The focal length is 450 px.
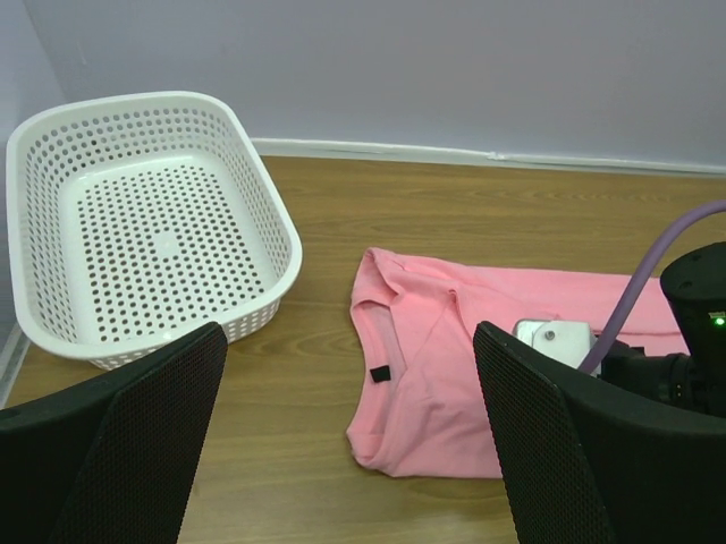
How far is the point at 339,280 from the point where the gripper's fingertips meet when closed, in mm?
370

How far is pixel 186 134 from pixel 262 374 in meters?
0.348

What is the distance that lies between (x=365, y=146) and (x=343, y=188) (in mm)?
104

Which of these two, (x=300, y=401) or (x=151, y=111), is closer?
(x=300, y=401)

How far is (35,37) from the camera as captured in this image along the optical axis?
531mm

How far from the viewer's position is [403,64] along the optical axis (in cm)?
59.6

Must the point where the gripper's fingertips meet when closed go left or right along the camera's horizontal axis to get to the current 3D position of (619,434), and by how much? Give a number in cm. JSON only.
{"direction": "right", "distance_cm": 4.4}

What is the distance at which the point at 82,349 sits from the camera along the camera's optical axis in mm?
346

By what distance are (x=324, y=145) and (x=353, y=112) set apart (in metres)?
0.064

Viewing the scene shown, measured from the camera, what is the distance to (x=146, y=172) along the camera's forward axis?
1.888ft

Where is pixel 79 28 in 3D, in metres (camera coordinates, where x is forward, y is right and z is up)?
(0.534, -0.348, 0.304)

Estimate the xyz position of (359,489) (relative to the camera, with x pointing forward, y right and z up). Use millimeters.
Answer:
(384, -7, -183)

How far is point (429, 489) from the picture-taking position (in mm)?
391

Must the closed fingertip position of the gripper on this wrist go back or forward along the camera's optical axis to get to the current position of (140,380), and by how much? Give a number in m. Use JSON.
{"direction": "back", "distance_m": 0.054}

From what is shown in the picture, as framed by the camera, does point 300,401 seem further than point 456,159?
No

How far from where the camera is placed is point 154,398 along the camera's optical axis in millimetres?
101

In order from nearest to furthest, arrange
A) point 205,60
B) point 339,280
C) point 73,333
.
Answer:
point 73,333
point 339,280
point 205,60

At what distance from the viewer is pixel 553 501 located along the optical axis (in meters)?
0.089

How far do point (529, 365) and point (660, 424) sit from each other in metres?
0.038

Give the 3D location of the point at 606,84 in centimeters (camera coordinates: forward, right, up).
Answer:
(64.5, 35.3, 28.5)

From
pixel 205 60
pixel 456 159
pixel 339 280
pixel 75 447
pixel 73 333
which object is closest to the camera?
pixel 75 447

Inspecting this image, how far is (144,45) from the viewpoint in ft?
1.814

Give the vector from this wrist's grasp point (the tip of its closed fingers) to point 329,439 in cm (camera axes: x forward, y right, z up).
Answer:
(25.7, -2.8, -13.1)

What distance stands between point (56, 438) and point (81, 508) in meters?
0.016

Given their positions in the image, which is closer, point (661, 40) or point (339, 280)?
point (339, 280)

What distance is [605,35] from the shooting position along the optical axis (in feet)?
1.926

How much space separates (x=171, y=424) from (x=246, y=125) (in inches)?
24.18
